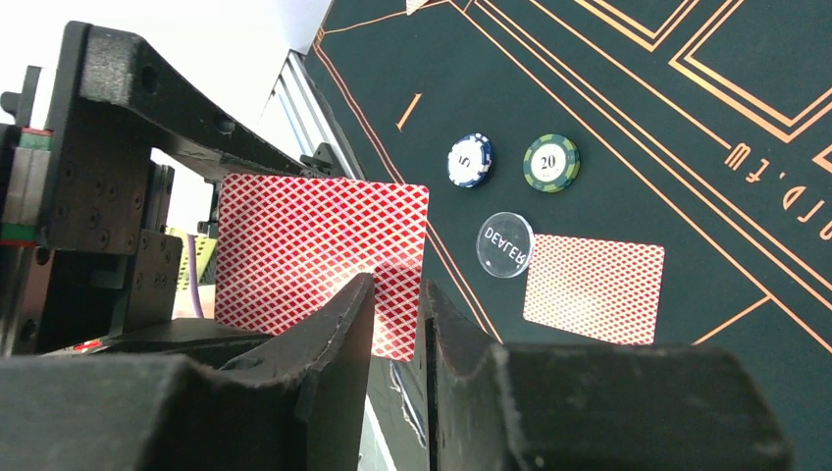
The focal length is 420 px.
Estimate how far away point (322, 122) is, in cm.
55.6
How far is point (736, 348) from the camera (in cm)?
21.4
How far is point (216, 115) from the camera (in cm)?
14.8
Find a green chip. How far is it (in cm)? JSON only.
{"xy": [552, 159], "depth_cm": 29.2}
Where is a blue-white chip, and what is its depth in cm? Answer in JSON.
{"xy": [472, 151], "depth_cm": 33.9}
